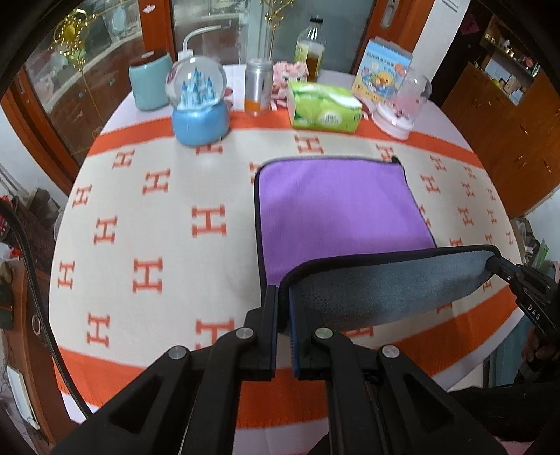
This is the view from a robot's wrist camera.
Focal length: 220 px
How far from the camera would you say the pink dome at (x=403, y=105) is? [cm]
About 35.2 centimeters.

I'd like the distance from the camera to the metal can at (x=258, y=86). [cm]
About 32.6 centimeters.

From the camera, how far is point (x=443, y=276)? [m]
About 0.146 meters.

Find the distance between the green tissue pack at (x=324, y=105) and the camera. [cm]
About 33.2 centimeters.

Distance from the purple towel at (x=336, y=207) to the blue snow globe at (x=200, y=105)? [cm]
About 26.2 centimeters.

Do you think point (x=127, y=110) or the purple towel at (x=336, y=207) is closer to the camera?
The purple towel at (x=336, y=207).

